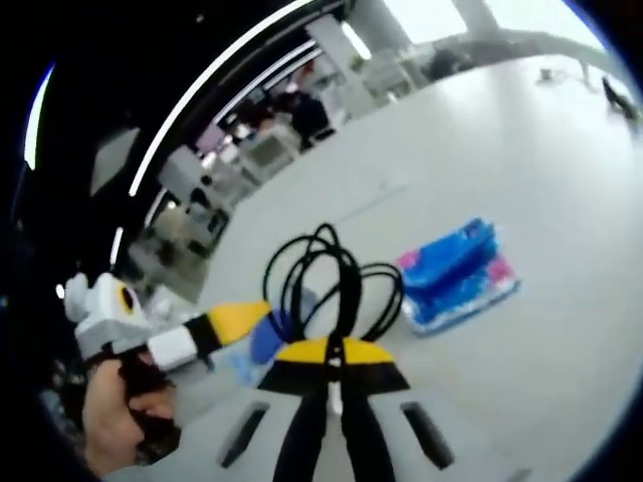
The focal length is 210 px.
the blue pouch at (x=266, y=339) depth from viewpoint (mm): 314
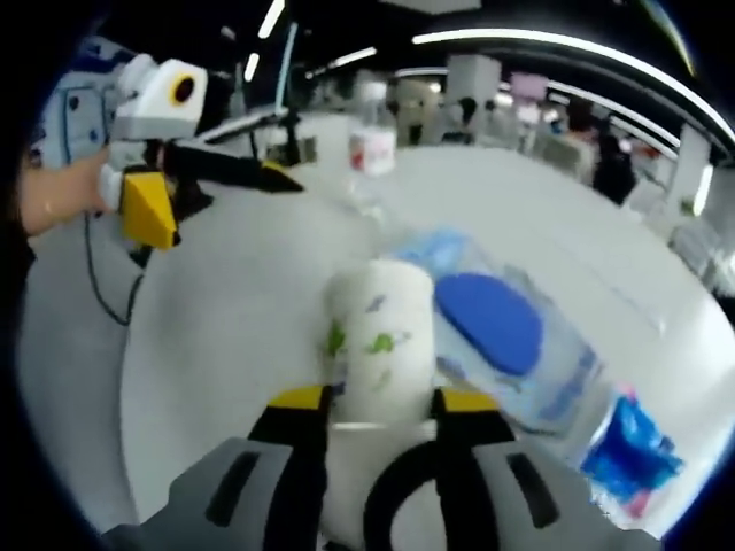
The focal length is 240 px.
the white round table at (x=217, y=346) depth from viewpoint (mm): 170
